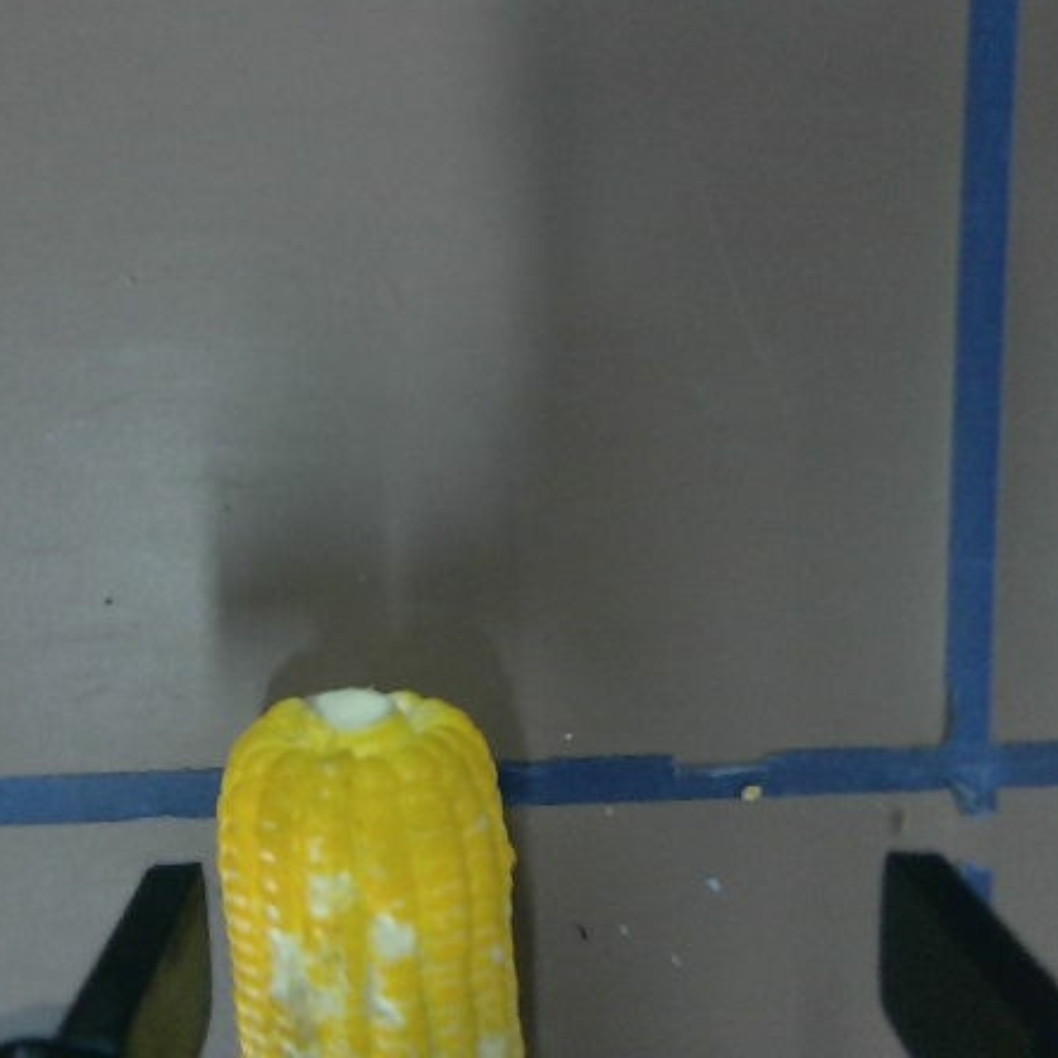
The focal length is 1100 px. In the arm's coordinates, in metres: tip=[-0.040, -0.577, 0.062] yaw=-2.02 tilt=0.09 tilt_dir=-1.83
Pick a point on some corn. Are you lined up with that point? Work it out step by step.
Corn: at (365, 854)
Where the gripper would land: (508, 807)
Error right in the picture: about -0.024 m
Error up in the picture: about -0.001 m
Picture right, in the arm's axes = (cos(yaw), sin(yaw)) = (cos(-2.02), sin(-2.02)) = (-0.434, -0.901)
Picture up, in the arm's axes = (-sin(yaw), cos(yaw)) = (0.901, -0.434)
Move = error right * picture right + error up * picture up = -0.024 * (-0.434, -0.901) + (-0.001) * (0.901, -0.434) = (0.010, 0.022) m
New position = tip + move = (-0.040, -0.577) + (0.010, 0.022) = (-0.030, -0.555) m
Length of the move = sqrt(0.010^2 + 0.022^2) = 0.024 m
Lined up (within 0.02 m)? 0.024 >= 0.02, so no
